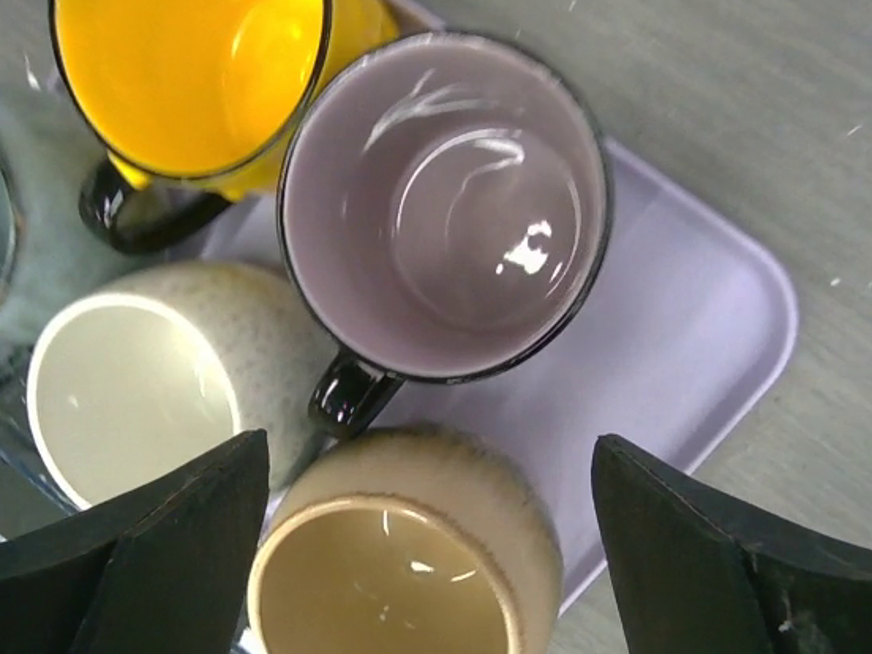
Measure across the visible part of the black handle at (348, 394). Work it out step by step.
True size ~ 2.0 cm
Opposite edges: (324, 376), (375, 415)
Apparent size = sqrt((375 - 324)**2 + (415 - 376)**2) = 64 px
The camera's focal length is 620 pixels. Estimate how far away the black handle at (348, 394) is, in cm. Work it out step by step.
Distance from the camera = focal length * true size / apparent size = 620 * 2.0 / 64 = 19.4 cm
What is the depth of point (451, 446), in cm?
20.5
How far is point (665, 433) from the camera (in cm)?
23.9
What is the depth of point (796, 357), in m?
0.226
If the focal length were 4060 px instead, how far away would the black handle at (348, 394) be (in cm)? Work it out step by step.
Distance from the camera = focal length * true size / apparent size = 4060 * 2.0 / 64 = 126.9 cm
